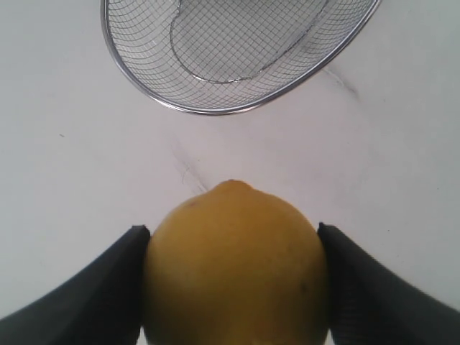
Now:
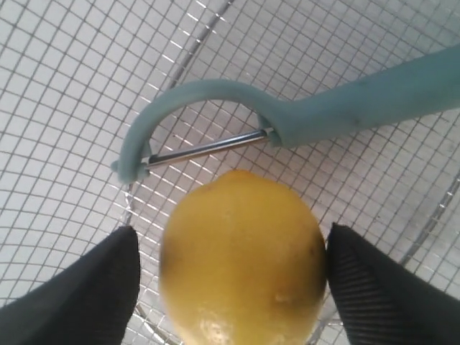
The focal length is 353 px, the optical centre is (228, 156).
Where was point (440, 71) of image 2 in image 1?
out of view
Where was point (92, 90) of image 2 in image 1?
out of view
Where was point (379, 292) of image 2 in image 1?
on the gripper
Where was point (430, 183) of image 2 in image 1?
[308, 21]
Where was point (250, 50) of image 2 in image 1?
out of view
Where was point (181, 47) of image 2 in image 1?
out of view
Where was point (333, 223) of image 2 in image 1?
on the gripper
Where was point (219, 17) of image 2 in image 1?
out of view
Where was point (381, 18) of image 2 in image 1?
out of view
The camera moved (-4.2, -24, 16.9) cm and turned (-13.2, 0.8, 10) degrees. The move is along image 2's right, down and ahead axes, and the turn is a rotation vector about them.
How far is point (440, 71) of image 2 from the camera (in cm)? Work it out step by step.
In image 1: out of view, so can't triangulate
Depth by eye ≈ 12.5 cm
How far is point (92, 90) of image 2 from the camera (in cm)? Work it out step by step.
In image 1: out of view, so can't triangulate
Depth by eye ≈ 14.5 cm
